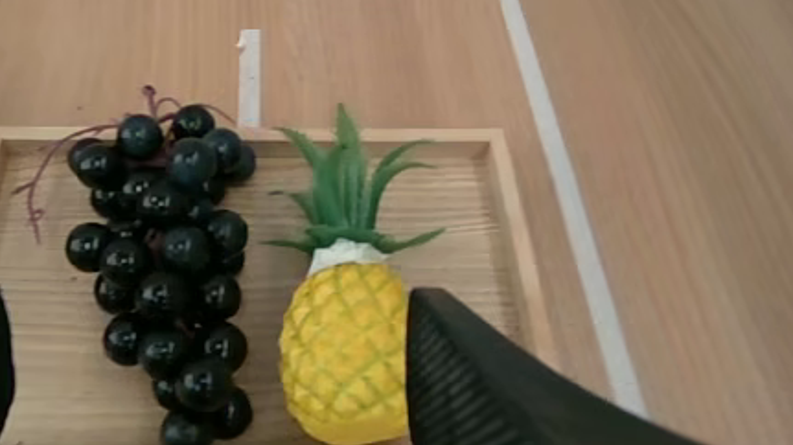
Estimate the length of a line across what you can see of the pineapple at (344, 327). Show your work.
Actual size ≈ 11.4 cm
Opposite edges: (331, 443), (364, 154)
Size in pixels = √((364 − 331)² + (443 − 154)²) = 291 px
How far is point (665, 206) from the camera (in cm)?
36.3
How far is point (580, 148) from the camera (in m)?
0.385
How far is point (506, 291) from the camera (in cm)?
32.6
